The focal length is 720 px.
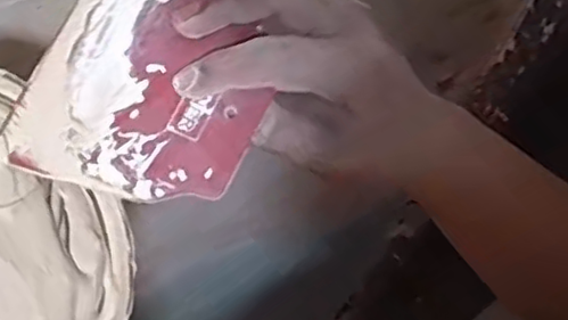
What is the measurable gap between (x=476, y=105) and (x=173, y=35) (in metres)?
0.657

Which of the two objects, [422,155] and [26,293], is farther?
[422,155]

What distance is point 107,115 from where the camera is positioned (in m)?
0.310

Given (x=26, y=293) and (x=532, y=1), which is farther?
(x=532, y=1)

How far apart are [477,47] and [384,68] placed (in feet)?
1.716

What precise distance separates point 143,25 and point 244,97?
0.188 ft

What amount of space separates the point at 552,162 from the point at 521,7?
209 millimetres

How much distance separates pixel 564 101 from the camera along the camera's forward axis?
0.831m

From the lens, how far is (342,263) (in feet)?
4.960

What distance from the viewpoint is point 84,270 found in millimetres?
326

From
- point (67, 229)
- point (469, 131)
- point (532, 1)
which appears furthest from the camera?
point (532, 1)

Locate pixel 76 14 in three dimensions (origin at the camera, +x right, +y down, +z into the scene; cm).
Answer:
(-9.6, -6.8, 32.4)

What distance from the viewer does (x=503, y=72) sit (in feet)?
2.661

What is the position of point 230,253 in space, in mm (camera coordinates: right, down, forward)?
(-114, 197, 1513)

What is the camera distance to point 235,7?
0.304 metres

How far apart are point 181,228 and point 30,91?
1.199 meters

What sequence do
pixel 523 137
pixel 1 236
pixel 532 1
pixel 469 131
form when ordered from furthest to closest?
1. pixel 523 137
2. pixel 532 1
3. pixel 469 131
4. pixel 1 236

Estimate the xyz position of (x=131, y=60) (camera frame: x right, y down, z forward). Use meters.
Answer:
(-0.068, -0.045, 0.316)

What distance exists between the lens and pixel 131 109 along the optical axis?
1.017 ft

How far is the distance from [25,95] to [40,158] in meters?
0.033

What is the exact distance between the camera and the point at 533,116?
0.859 m

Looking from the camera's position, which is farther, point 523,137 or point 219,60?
point 523,137

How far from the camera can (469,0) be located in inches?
29.21
